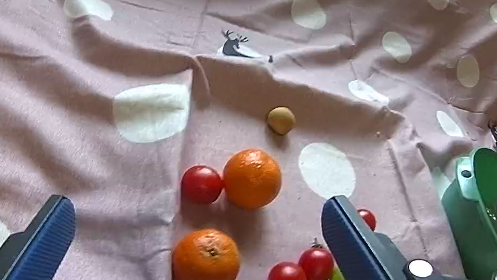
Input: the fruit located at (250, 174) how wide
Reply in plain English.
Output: Just about 0.044 metres.
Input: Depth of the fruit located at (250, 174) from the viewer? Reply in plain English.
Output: Somewhere near 0.233 metres.
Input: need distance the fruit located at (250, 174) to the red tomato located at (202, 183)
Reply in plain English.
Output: 0.035 metres or so.
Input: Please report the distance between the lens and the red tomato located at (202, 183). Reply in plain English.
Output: I'd say 0.235 metres.
